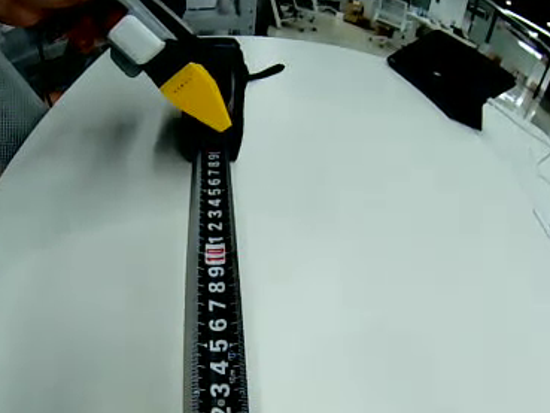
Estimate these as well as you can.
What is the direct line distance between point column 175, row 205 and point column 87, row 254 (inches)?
2.6
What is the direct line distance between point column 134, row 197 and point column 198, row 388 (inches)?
5.7
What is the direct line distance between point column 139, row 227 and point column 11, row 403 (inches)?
5.2
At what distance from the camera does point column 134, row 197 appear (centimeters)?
20.4
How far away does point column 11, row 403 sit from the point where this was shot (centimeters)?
9.3
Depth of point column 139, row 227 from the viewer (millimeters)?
185
